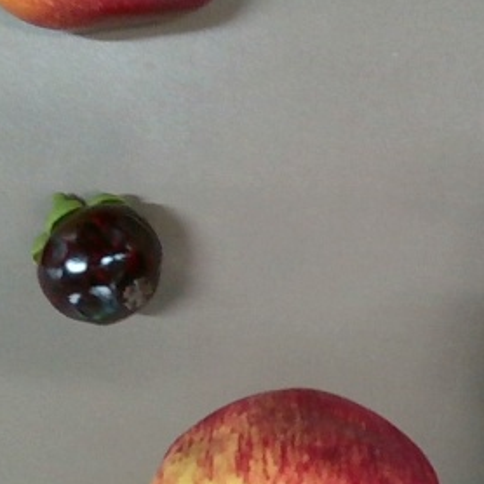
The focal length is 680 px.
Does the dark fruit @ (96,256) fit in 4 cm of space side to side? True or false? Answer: False
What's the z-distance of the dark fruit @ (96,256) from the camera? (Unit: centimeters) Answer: Maybe 31.5 cm.
